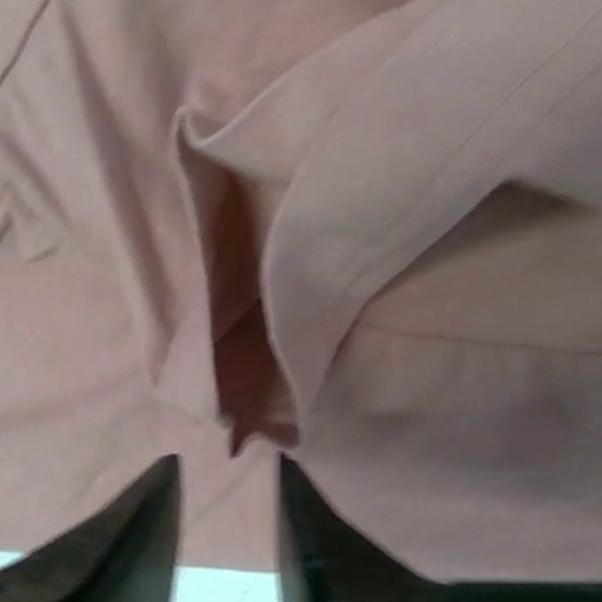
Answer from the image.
The fingertips would draw level with the pink cloth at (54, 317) after a forward move of 6.2 cm.
Relative to the jaws, the side-to-side position of the pink cloth is 5.4 cm left.
